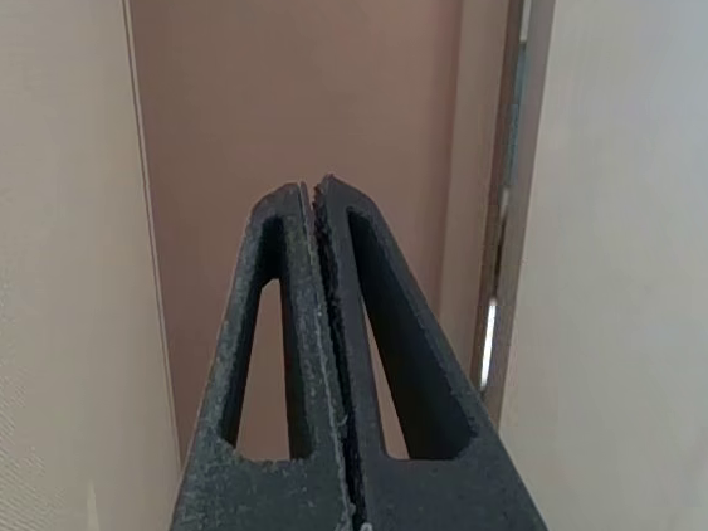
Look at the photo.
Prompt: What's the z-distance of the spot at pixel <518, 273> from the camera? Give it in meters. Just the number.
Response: 0.683

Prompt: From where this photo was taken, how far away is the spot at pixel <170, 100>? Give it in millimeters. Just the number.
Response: 594

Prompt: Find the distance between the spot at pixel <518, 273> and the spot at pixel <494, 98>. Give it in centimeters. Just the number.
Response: 14.4

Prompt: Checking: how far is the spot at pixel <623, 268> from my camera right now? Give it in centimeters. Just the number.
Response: 69.6

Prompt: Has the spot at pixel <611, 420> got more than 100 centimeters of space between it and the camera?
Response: no

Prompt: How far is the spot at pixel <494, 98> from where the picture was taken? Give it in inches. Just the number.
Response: 24.8

